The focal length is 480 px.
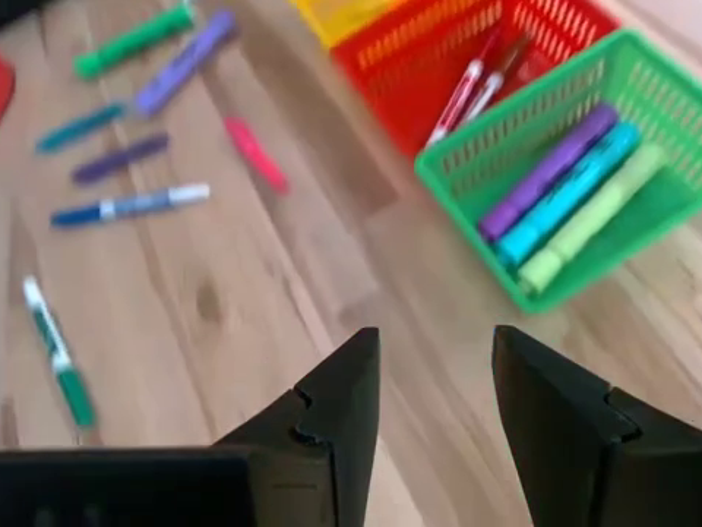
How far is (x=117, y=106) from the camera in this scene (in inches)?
17.47

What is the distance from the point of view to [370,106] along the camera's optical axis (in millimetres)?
297

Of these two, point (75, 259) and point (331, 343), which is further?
point (75, 259)

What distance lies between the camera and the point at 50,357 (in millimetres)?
361

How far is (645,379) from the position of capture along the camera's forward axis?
24.1cm

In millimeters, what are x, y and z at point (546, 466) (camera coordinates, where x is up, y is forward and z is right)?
(-33, 74, 32)

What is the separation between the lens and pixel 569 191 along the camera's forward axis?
0.895ft

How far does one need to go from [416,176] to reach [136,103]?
0.854ft

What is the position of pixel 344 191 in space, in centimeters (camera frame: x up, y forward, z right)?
(5.2, 34.4, -0.4)

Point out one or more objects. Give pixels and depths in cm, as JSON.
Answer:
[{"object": "red basket", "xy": [410, 66], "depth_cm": 35.2}, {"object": "green basket", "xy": [693, 125], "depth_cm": 24.4}]

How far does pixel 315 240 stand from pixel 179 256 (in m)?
0.107

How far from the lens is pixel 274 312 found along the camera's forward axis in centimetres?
32.3

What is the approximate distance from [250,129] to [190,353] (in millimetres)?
183

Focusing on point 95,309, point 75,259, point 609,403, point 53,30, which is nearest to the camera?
point 609,403

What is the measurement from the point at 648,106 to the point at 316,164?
22.5 cm

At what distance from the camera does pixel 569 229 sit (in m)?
0.267

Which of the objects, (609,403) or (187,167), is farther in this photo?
(187,167)

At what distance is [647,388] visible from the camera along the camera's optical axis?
0.239 metres
